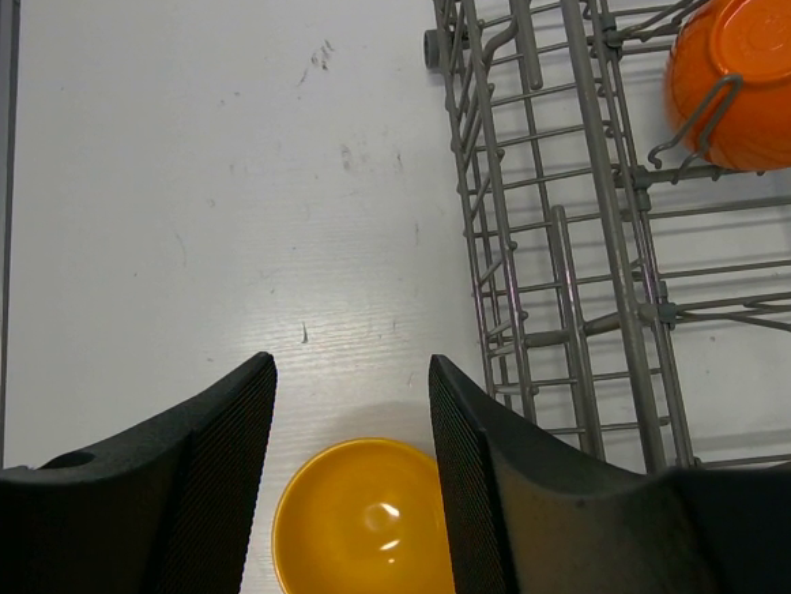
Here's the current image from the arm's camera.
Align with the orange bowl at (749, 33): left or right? Right.
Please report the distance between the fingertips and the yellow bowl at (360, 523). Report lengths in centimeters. 21.8 cm.
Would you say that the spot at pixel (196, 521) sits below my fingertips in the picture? Yes.
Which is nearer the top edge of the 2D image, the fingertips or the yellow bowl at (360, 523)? The fingertips.
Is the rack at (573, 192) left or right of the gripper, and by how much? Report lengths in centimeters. 14.3 cm right.
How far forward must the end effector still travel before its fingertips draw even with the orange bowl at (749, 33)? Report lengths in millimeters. 198 mm.
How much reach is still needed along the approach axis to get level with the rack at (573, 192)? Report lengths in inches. 8.3 in.
